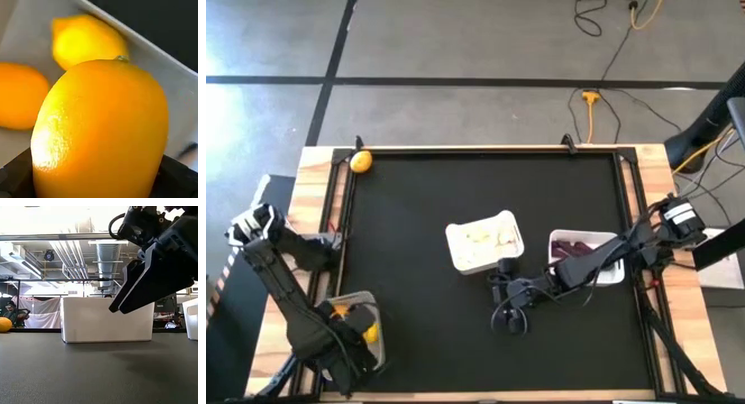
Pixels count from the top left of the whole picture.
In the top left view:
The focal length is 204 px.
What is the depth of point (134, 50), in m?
0.183
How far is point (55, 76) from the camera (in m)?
0.204
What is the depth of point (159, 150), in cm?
7.0
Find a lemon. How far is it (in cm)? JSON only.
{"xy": [99, 136], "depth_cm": 6.4}
